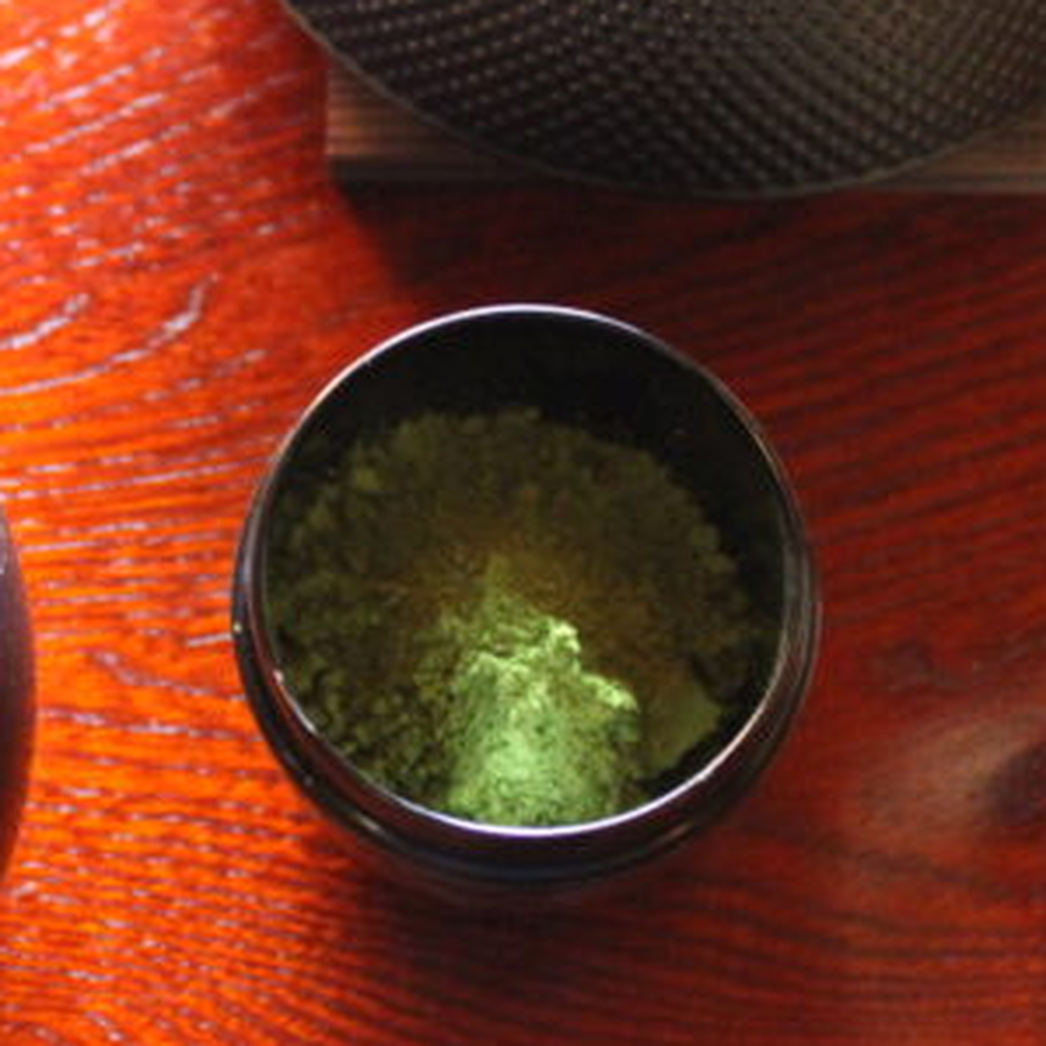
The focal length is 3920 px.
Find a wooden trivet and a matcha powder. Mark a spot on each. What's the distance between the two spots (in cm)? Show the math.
Wooden trivet: at (998, 159), depth: about 53.2 cm
Matcha powder: at (509, 617), depth: about 49.0 cm
Offset in the image plane: about 9.0 cm
Depth offset = 53.2 - 49.0 = 4.2 cm
Straight-line distance = sqrt(offset in the image plane^2 + depth offset^2) = sqrt(9.0^2 + 4.2^2) = 9.9 cm
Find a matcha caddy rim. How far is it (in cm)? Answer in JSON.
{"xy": [519, 634], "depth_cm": 48.8}
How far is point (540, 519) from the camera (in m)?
0.500
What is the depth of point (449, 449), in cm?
50.2
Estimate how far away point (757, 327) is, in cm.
53.3
